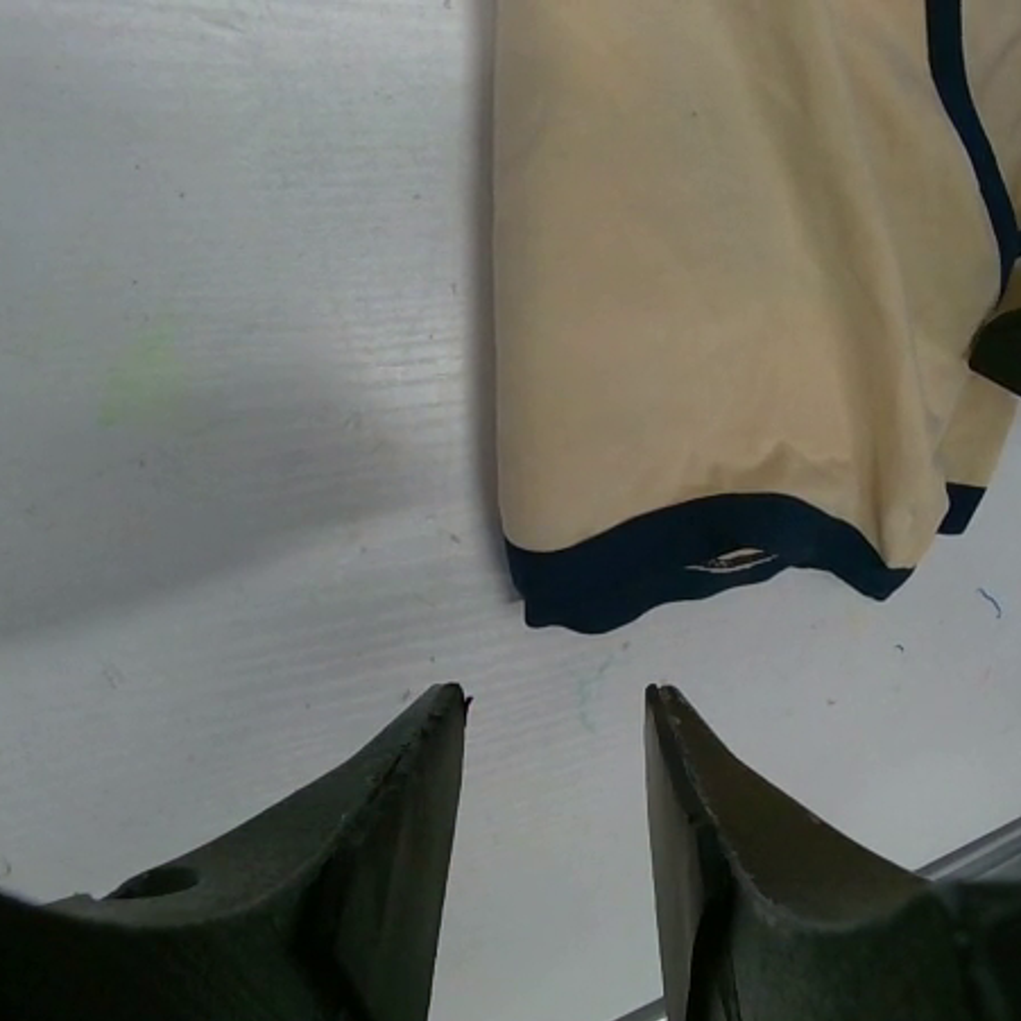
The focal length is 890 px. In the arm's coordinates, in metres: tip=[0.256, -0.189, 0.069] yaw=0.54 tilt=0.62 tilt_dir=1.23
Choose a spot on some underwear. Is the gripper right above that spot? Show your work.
Underwear: at (705, 297)
Spot straight below the gripper: (434, 553)
Gap right in the picture ≈ 0.064 m
Gap up in the picture ≈ 0.052 m
Picture right, in the arm's axes = (cos(yaw), sin(yaw)) = (cos(0.54), sin(0.54)) = (0.858, 0.514)
Picture up, in the arm's axes = (-sin(yaw), cos(yaw)) = (-0.514, 0.858)
Move = gap right × picture right + gap up × picture up = 0.064 × (0.858, 0.514) + 0.052 × (-0.514, 0.858) = (0.028, 0.078) m
Goal = tip + move = (0.256, -0.189) + (0.028, 0.078) = (0.284, -0.111) m
Distance to move = √(0.028² + 0.078²) = 0.083 m
Lined up (within 0.02 m)? 0.083 ≥ 0.02, so no
